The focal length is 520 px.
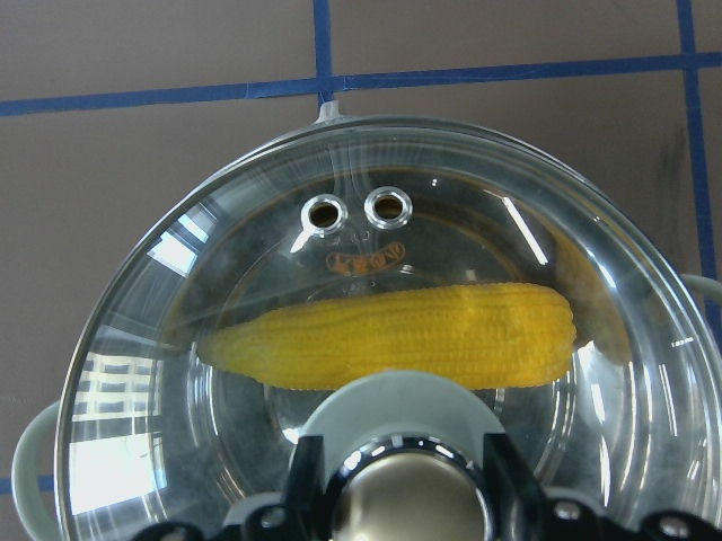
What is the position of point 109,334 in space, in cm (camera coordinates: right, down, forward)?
(-10.0, 2.6, 20.2)

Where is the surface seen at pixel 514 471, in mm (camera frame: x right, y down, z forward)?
(37, 51, 131)

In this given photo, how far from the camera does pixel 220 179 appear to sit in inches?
8.11

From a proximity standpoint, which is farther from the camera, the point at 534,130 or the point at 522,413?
the point at 534,130

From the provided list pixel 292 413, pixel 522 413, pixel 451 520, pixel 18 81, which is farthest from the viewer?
pixel 18 81

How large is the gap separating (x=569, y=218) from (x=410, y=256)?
0.269 ft

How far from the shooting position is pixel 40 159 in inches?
12.97

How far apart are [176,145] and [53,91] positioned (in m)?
0.086

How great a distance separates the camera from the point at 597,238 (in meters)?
0.205

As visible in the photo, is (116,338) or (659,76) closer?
(116,338)

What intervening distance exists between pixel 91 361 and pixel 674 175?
349 mm

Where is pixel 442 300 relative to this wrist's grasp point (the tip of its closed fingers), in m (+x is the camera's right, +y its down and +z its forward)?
(0.024, -0.045, 0.080)

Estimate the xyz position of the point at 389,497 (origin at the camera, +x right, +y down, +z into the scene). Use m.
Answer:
(0.006, 0.061, 0.137)

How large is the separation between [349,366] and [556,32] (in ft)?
0.854

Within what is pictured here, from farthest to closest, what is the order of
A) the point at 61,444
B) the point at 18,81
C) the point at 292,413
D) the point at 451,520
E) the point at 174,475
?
the point at 18,81, the point at 292,413, the point at 174,475, the point at 61,444, the point at 451,520

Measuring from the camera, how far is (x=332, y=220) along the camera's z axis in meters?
0.245

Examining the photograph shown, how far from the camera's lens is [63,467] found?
185mm

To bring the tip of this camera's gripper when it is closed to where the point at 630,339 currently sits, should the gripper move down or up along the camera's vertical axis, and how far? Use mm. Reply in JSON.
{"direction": "up", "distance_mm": 31}

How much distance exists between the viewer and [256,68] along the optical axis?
33.5 cm

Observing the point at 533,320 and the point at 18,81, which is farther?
the point at 18,81

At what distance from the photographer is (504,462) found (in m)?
0.136

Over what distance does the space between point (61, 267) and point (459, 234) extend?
0.249m

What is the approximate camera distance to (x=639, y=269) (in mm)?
196

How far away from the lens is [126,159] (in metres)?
0.331

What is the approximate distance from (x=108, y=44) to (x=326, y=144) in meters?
0.214

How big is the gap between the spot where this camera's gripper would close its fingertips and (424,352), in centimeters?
7.9

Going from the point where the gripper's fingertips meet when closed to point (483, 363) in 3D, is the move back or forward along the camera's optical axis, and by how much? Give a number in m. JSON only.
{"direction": "forward", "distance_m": 0.076}
